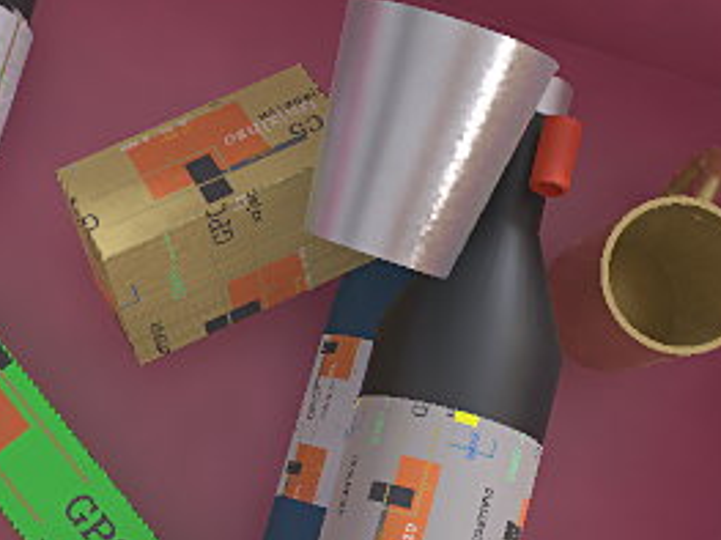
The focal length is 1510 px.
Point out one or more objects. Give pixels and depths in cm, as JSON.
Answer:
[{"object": "mug", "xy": [656, 278], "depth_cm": 74.6}]

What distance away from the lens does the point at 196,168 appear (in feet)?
2.06

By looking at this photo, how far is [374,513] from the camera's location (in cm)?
58.3

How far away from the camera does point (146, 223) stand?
0.61 m

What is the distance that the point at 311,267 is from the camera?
26.17 inches

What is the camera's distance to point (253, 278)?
652 mm

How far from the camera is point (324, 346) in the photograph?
681 mm
